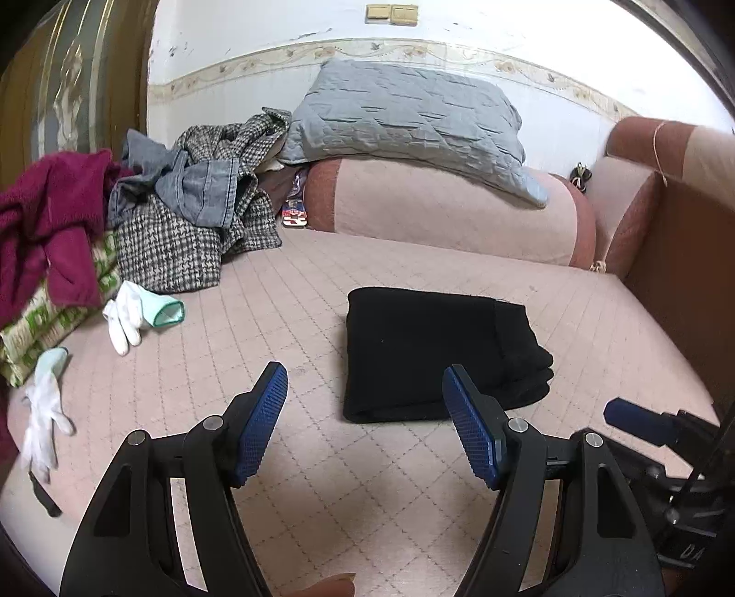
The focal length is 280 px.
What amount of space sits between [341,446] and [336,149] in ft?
2.054

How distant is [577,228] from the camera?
554mm

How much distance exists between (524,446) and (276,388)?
3.50 inches

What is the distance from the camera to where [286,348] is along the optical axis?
302 millimetres

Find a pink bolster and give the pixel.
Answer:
[441,216]

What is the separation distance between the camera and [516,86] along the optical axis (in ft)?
1.999

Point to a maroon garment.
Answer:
(51, 221)

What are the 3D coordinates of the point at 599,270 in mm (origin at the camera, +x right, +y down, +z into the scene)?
(648, -84, 577)

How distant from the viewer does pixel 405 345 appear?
0.244 meters

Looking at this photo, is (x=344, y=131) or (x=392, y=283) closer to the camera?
(x=392, y=283)

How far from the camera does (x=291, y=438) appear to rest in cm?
20.7

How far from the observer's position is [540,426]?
0.220m

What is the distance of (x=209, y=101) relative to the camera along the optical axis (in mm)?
761

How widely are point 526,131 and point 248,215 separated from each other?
0.864 meters

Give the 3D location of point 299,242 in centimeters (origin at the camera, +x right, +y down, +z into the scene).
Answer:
(-13.4, -12.3, 57.3)

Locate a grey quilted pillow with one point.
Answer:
(404, 120)

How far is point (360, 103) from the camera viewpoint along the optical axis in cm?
55.4

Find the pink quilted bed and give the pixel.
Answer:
[322,482]

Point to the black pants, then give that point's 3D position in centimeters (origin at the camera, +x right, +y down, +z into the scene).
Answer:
(427,354), at (5.5, 4.6, 23.7)

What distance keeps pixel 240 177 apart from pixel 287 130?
230 millimetres

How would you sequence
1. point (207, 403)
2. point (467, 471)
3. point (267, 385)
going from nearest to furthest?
1. point (267, 385)
2. point (467, 471)
3. point (207, 403)

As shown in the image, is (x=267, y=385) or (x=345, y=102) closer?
(x=267, y=385)
